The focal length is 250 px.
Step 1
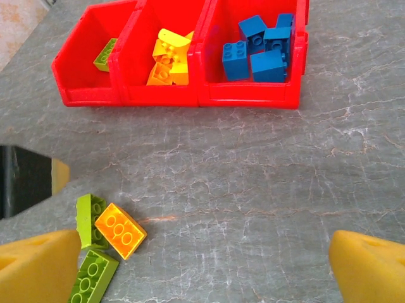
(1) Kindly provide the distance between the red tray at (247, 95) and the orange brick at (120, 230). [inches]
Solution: 8.4
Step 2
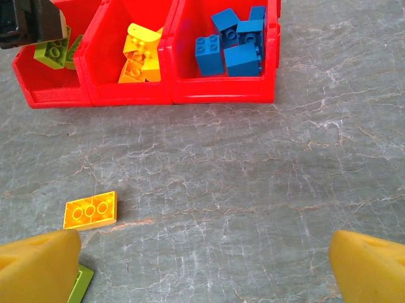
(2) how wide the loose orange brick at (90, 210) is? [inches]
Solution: 1.4
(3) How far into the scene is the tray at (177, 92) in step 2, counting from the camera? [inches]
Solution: 11.6
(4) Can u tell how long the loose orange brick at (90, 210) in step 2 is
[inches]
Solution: 2.5
